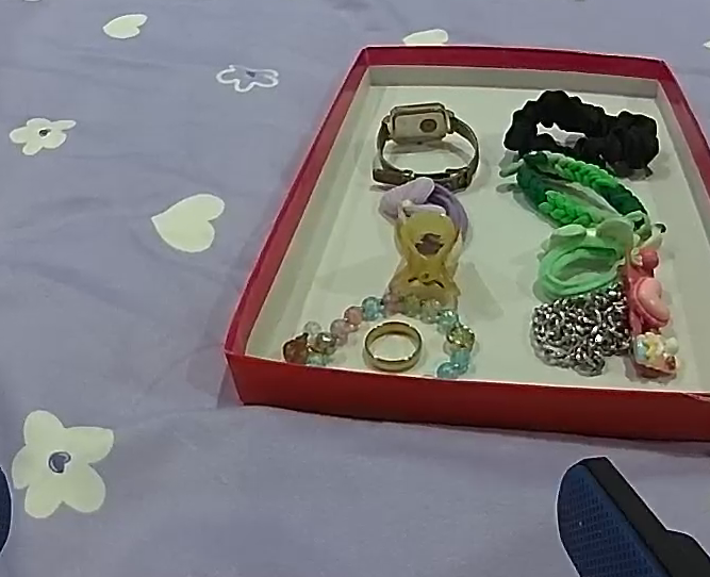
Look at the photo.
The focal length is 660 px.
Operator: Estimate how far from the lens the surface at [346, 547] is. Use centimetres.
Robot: 18.1cm
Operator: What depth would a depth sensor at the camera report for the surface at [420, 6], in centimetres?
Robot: 49.5cm
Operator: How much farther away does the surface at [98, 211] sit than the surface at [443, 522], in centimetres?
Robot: 14.0cm
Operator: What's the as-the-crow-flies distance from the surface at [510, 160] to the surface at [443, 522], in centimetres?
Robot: 23.6cm
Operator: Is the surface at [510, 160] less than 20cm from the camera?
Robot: no
